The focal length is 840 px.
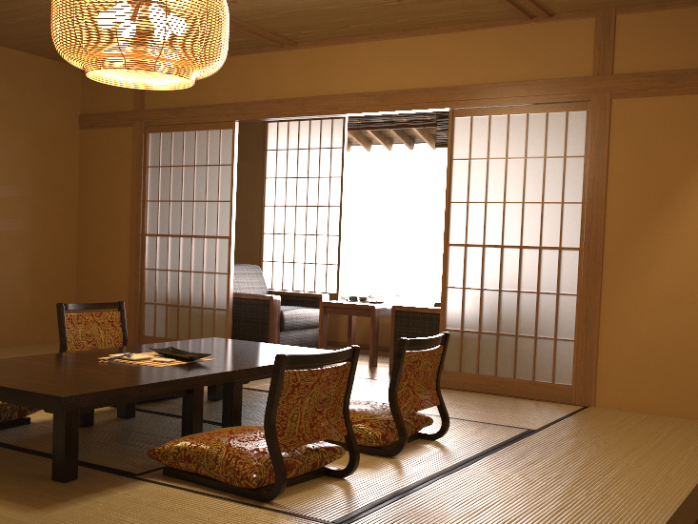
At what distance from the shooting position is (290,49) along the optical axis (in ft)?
21.5

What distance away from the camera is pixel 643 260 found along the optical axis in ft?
16.9

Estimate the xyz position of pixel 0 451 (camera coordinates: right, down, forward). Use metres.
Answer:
(-1.51, 0.82, 3.65)

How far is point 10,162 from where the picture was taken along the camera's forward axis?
720 centimetres

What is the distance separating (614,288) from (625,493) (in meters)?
2.15

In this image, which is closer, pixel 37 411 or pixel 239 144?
pixel 37 411

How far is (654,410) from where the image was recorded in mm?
5109

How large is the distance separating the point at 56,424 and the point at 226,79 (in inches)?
167

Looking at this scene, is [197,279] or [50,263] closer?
[50,263]

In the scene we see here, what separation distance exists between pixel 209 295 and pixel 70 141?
2.79 m

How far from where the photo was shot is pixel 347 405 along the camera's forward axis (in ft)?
11.1

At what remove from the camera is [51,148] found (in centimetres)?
755

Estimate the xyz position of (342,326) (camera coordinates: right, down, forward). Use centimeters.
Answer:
(-7, 63, 828)

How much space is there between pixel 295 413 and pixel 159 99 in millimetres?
4814

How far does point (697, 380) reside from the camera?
4981 millimetres

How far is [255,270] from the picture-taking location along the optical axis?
797 cm

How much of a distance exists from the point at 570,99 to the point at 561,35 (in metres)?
0.42

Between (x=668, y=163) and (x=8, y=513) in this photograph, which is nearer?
(x=8, y=513)

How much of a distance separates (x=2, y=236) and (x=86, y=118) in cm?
134

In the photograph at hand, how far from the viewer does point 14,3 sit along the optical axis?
580 cm

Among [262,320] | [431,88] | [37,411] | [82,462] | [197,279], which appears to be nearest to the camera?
[82,462]

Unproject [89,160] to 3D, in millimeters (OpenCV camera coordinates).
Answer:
(-2355, -916, 7739)

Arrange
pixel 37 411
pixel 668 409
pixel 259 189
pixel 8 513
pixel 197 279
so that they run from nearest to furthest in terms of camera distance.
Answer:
pixel 8 513
pixel 37 411
pixel 668 409
pixel 259 189
pixel 197 279
